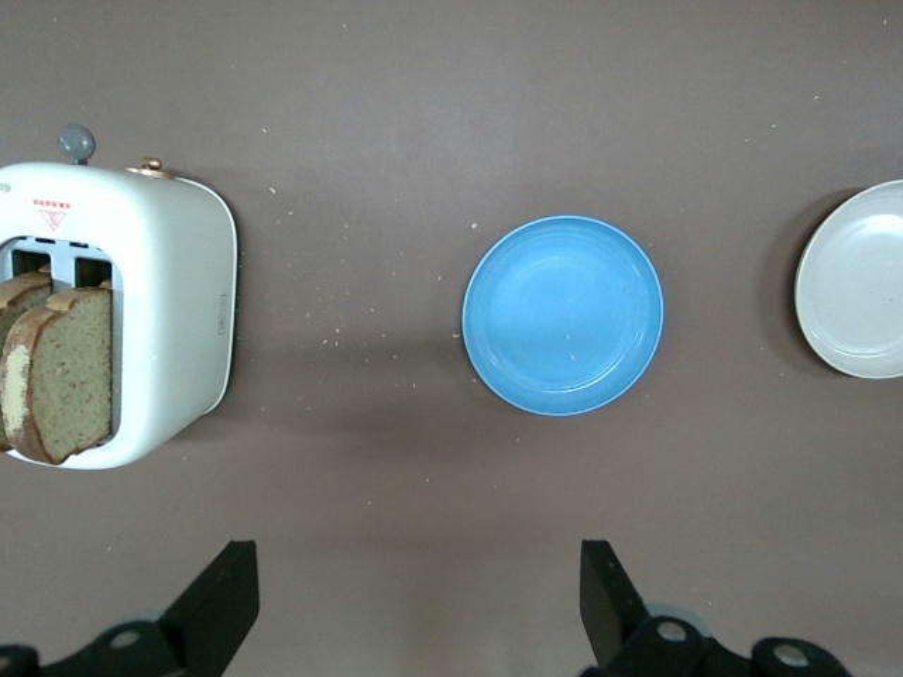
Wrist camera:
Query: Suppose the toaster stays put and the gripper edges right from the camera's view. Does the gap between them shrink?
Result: No
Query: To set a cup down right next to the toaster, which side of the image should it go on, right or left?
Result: Left
